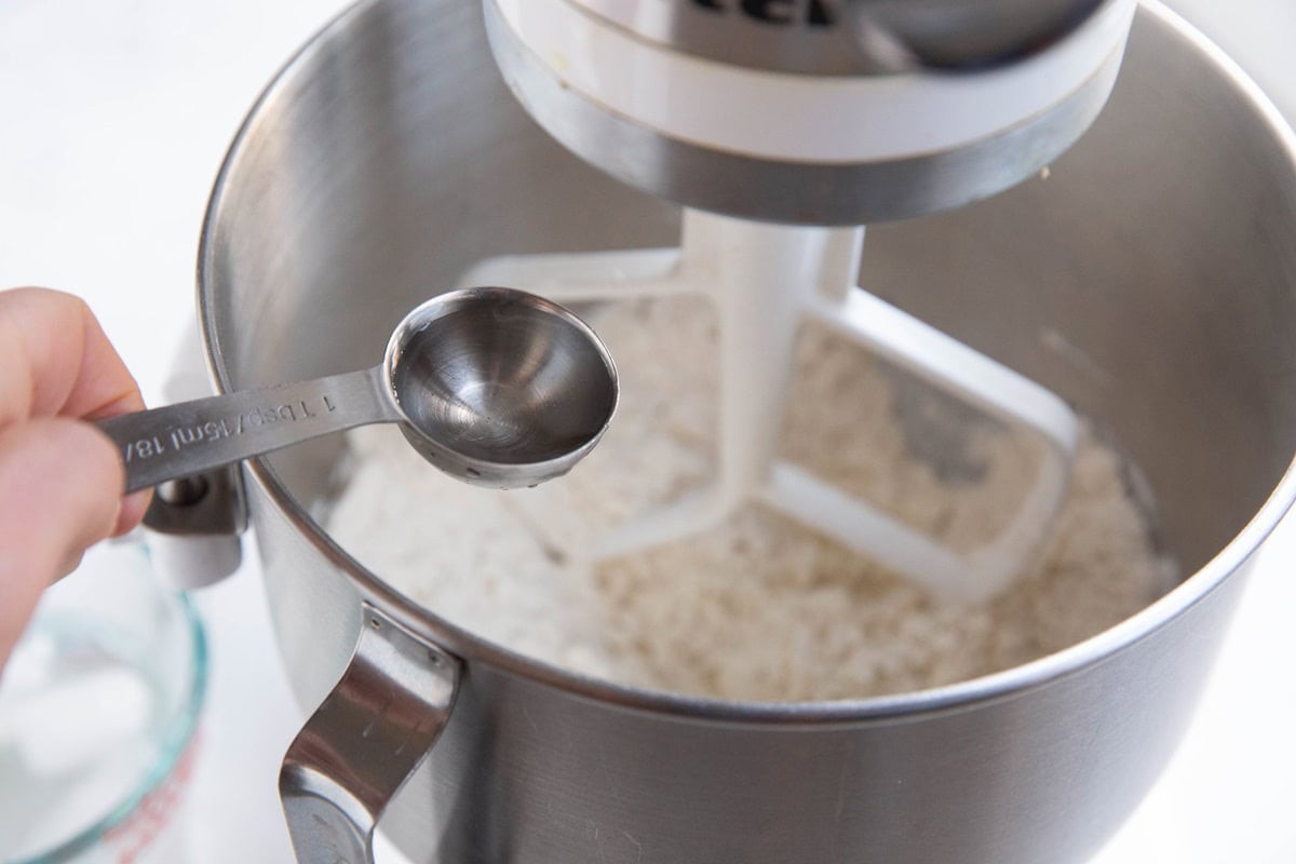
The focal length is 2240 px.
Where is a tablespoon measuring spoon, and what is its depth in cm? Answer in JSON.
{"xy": [427, 385], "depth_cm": 43.2}
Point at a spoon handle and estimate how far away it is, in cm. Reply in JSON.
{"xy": [244, 423], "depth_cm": 38.8}
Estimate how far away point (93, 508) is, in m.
0.360
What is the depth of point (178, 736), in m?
0.488
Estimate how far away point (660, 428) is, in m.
0.608
